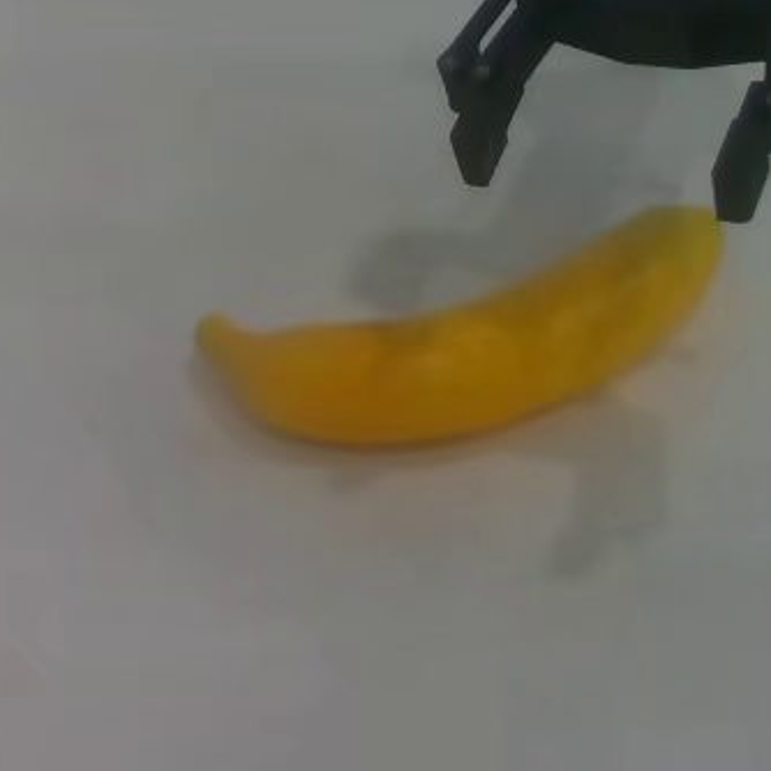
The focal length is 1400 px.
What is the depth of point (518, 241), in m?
0.52
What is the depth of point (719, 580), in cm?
37.1
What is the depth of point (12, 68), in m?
0.69
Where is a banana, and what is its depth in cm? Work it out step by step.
Position in the image: (467, 342)
Opposite edges: (244, 399), (706, 288)
Apparent size = √((706 - 244)² + (399 - 288)²) = 475 px
Physical size ≈ 15.6 cm
Depth = focal length × physical size / apparent size = 1400 × 15.6 / 475 = 46.0 cm
